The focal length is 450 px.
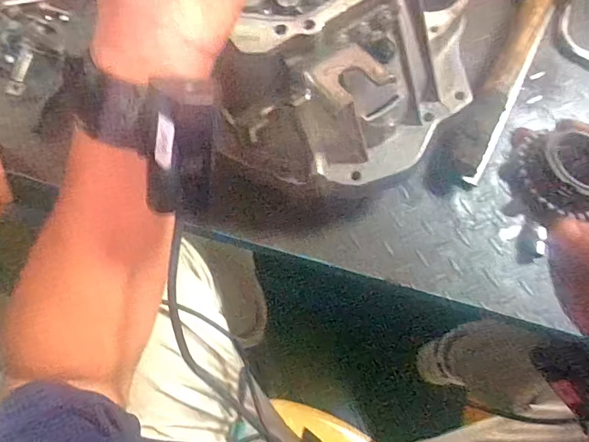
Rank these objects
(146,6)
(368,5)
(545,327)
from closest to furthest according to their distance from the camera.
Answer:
1. (146,6)
2. (368,5)
3. (545,327)

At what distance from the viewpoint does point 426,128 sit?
45.2 centimetres

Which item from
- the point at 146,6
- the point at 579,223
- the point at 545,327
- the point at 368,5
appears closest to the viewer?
the point at 146,6

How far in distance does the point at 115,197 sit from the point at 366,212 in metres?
0.313

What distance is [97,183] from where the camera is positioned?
25.3 cm

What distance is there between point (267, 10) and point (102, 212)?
210mm

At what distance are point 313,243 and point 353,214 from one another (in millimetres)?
58

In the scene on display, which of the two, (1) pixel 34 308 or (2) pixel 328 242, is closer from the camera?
(1) pixel 34 308

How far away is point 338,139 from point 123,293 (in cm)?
24.7

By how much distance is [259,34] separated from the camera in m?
0.330

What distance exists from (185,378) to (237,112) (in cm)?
28.3

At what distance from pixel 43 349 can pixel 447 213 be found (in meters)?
0.415

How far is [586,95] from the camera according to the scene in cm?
54.6

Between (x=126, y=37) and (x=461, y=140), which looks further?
(x=461, y=140)

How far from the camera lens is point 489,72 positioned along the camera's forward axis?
1.755 feet

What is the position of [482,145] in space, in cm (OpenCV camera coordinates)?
(21.0, -8.5, 49.5)

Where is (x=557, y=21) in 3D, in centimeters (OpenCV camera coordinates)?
(33.3, -25.3, 56.0)

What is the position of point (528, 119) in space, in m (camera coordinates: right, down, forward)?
(0.289, -0.125, 0.549)

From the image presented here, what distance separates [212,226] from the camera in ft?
1.661

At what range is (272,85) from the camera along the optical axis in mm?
333

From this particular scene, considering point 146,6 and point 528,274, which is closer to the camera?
point 146,6

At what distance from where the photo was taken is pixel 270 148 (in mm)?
446

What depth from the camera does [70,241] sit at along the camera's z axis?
0.264 m
